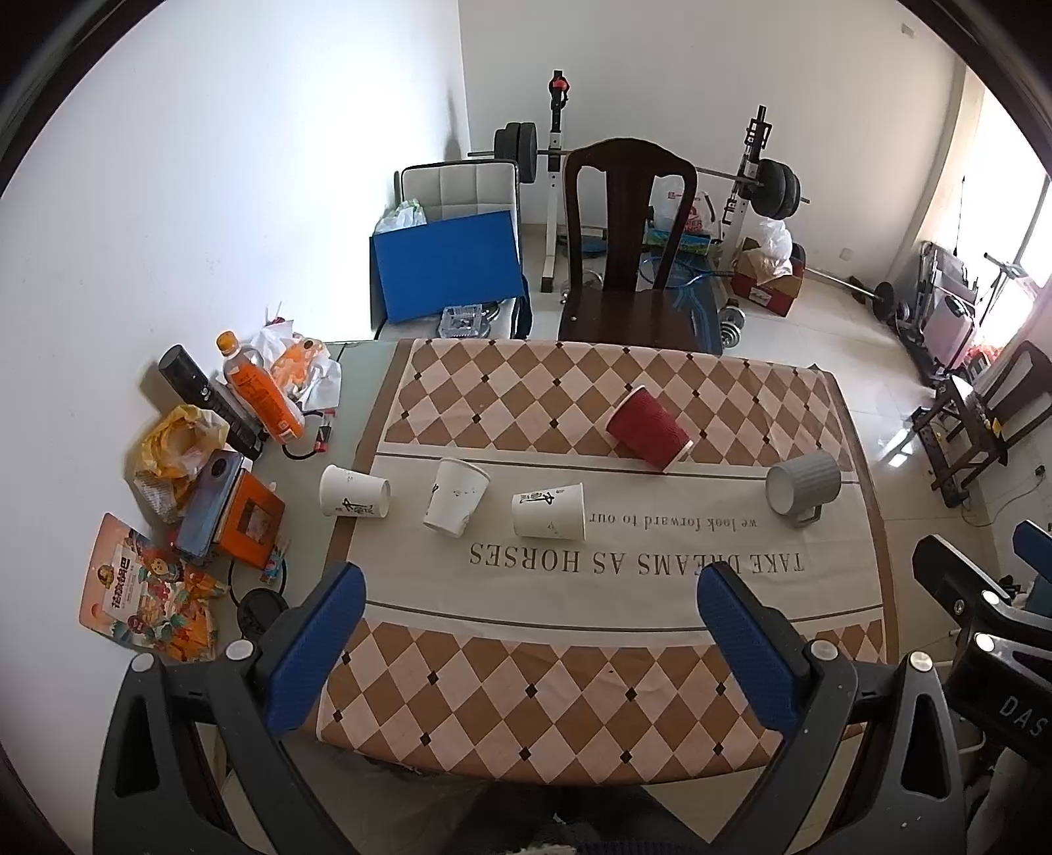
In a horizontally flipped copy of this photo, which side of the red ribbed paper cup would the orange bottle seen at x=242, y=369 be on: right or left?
right

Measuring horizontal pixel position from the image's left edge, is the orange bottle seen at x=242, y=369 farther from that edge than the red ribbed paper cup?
no

